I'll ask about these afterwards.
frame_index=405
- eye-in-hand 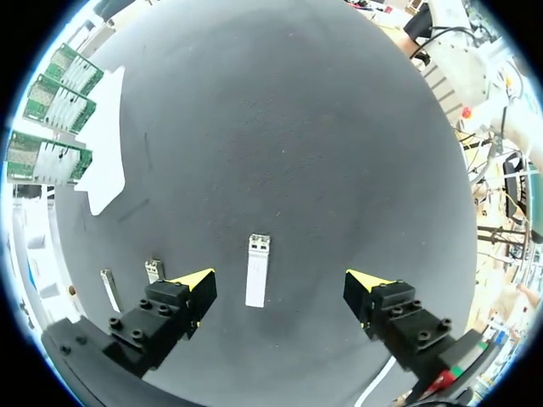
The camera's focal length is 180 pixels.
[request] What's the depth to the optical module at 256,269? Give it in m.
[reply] 0.122 m, roughly.
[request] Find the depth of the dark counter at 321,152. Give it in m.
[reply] Approximately 0.128 m.
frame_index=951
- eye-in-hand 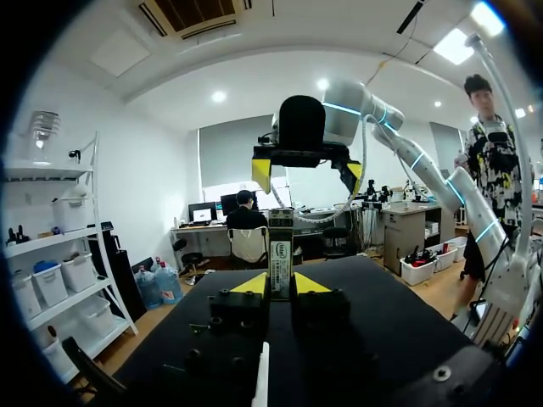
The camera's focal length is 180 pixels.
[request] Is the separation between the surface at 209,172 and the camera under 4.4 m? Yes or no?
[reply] Yes.
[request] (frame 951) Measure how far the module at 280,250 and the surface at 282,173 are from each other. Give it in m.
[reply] About 2.980 m, straight-line.
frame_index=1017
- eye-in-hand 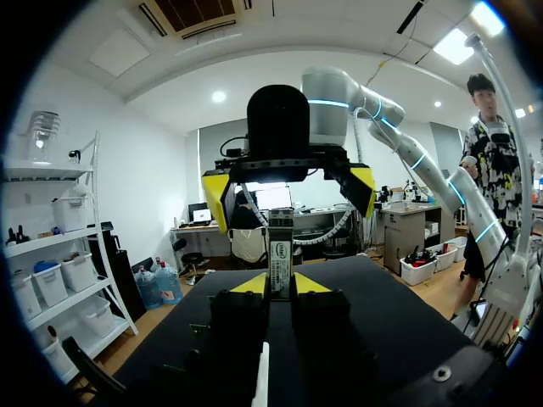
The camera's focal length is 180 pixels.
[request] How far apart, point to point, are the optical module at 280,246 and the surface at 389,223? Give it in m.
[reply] About 2.101 m.
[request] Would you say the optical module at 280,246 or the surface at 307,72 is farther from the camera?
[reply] The surface at 307,72 is the farther one.
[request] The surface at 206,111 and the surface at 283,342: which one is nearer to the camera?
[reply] The surface at 283,342 is closest.
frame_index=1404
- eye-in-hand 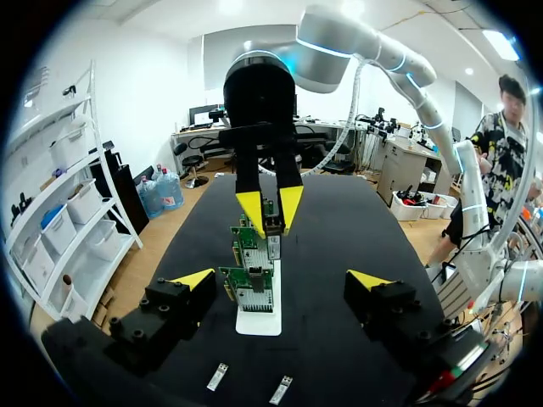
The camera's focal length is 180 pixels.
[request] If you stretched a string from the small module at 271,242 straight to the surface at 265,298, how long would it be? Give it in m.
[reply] Close to 0.123 m.
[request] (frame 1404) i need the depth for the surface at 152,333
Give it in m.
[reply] Around 0.037 m.
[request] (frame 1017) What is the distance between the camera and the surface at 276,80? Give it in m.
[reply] Around 1.861 m.
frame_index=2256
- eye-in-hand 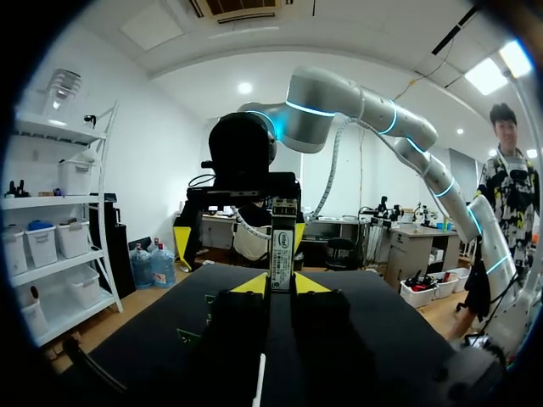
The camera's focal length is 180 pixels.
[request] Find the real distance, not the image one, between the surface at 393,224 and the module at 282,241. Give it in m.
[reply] Close to 2.185 m.
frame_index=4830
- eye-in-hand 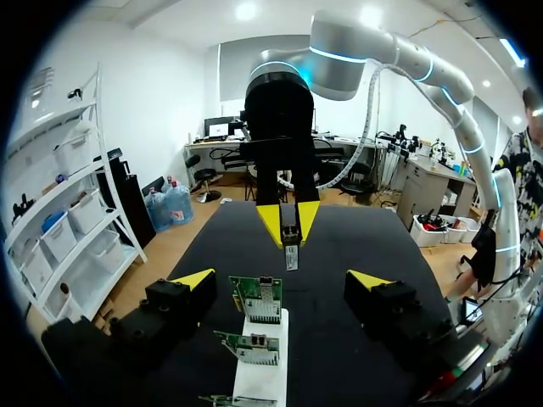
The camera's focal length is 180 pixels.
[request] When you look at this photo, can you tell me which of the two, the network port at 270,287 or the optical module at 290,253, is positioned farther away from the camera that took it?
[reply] The network port is further.
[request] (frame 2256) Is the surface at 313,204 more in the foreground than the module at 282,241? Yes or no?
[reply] No.
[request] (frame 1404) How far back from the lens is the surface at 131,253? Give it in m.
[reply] It's 1.229 m away.
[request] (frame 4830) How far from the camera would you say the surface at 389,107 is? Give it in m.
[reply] Around 2.144 m.
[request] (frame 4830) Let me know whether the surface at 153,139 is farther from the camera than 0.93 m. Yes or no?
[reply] Yes.
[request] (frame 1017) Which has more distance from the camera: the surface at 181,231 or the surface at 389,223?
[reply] Looks like the surface at 181,231.
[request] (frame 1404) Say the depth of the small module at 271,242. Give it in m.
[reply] Roughly 0.161 m.
